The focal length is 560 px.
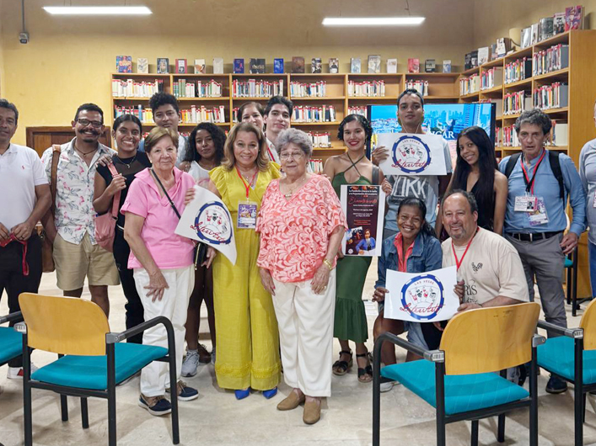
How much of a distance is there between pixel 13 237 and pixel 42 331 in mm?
1240

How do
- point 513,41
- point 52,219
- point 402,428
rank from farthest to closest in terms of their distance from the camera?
point 513,41 > point 52,219 > point 402,428

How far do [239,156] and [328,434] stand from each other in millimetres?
1537

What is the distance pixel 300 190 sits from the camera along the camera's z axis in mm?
2887

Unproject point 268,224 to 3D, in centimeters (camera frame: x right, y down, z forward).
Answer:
(-15, 1, 292)

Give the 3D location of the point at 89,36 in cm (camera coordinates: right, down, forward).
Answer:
(-352, -316, 942)

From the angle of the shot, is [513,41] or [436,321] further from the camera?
[513,41]

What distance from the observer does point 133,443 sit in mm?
2696

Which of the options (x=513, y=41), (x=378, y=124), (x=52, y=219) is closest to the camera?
(x=52, y=219)

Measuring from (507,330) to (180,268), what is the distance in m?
1.65

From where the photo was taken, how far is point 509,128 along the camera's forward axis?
784 cm

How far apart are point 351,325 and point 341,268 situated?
0.35 metres

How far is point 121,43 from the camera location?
944 centimetres

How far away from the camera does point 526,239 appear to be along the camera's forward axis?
10.9 ft

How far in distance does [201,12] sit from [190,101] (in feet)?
5.12

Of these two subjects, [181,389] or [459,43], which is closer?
[181,389]

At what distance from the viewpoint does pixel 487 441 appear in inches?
106

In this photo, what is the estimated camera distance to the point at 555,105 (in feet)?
21.1

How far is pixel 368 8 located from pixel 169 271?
8052 mm

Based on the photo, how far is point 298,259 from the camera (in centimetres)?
285

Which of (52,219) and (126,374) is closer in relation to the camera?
(126,374)

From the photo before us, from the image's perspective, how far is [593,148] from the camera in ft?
11.4

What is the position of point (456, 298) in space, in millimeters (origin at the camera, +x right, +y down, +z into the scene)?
(769, 366, 2696)
